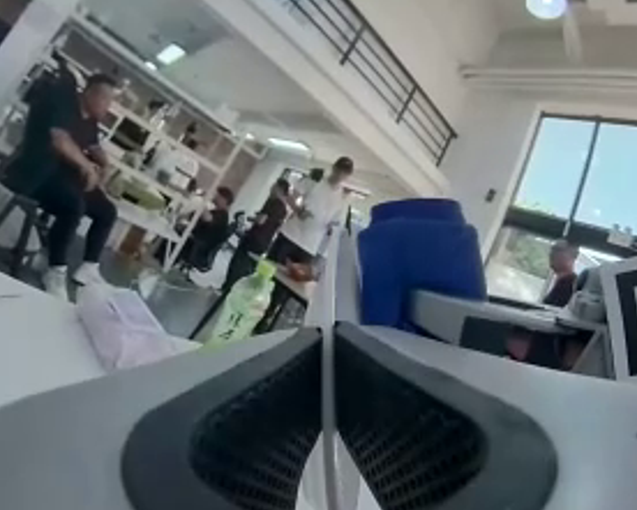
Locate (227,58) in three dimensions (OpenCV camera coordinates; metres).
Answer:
(-1.096, -2.253, 3.567)

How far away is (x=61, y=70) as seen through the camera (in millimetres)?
1643

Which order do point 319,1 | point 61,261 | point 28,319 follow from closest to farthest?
1. point 28,319
2. point 61,261
3. point 319,1

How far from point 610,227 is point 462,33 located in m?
3.787

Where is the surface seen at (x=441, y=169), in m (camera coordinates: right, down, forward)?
(2.050, -1.342, 5.469)

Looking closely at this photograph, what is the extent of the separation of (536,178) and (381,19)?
3.254m

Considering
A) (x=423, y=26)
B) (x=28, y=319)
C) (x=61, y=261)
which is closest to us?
(x=28, y=319)

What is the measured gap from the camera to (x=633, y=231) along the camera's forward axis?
357.5 centimetres

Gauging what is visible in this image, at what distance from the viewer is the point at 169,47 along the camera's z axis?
12.529 ft

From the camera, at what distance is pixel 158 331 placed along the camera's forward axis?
51.6 centimetres

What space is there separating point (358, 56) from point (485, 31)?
305.3 centimetres

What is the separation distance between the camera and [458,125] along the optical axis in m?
5.488

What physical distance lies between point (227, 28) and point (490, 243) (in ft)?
14.179

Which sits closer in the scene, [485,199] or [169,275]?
[169,275]

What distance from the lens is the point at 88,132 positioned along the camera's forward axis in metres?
1.907

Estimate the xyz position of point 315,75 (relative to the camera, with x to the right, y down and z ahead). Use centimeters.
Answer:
(-3.6, -189.7, 336.4)

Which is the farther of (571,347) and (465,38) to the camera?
(465,38)

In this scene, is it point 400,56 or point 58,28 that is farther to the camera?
point 400,56

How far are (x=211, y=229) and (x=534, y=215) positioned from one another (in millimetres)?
4288

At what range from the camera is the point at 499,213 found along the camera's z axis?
4677 mm

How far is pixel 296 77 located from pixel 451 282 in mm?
3558

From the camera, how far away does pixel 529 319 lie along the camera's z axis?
192mm

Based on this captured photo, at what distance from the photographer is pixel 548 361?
18.4cm
